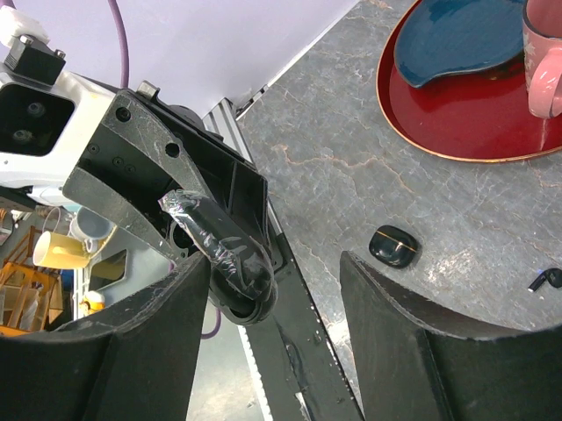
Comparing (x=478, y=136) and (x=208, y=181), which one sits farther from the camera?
(x=478, y=136)

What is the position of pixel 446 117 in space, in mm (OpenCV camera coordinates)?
(208, -117, 425)

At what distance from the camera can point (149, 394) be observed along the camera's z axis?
0.079 m

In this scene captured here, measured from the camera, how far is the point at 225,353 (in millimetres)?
515

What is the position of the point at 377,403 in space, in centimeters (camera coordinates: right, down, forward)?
(2.8, 5.4, 9.6)

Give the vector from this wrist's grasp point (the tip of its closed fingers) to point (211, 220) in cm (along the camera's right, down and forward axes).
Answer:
(-2.8, -1.7, 0.2)

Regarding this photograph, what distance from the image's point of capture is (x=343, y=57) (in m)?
0.565

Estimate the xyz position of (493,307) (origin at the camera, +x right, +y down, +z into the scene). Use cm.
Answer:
(21.3, 9.6, 33.9)

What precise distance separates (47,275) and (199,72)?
247.9cm

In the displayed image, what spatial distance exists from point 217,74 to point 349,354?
0.563m

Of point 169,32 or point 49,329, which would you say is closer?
point 169,32

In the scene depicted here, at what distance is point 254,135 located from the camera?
25.07 inches

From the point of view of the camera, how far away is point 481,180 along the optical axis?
38.2 cm

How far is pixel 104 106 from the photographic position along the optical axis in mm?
206

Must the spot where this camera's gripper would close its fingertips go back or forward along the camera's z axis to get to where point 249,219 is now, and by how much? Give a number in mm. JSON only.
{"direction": "forward", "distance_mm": 45}

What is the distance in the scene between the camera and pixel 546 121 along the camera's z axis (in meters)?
0.357

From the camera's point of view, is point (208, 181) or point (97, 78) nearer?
point (208, 181)

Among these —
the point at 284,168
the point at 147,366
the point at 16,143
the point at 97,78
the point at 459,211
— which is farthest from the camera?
the point at 97,78

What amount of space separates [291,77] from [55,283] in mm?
2591

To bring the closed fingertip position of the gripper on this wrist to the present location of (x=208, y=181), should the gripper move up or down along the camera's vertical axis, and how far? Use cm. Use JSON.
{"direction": "up", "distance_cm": 3.8}

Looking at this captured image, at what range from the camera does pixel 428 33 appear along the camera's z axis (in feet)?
1.463

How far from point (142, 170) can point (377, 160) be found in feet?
1.116

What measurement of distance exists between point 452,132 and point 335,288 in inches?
9.54

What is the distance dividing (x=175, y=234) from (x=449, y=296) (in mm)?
308

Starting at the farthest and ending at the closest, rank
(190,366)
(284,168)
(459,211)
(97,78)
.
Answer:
(97,78) → (284,168) → (459,211) → (190,366)

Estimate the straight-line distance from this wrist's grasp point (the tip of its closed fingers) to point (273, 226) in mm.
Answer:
390

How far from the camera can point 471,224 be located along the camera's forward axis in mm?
375
